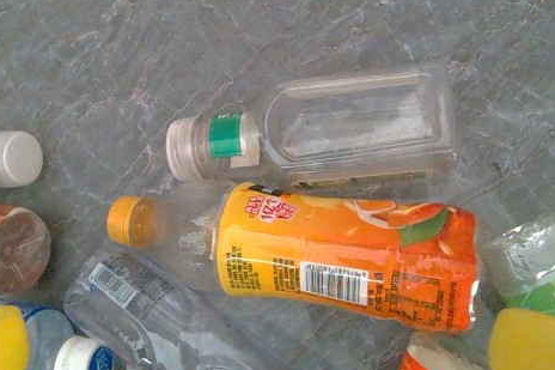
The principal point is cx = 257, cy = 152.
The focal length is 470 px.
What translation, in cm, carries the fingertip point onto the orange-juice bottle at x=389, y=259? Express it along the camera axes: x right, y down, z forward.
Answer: 6.0, 1.4, 12.2
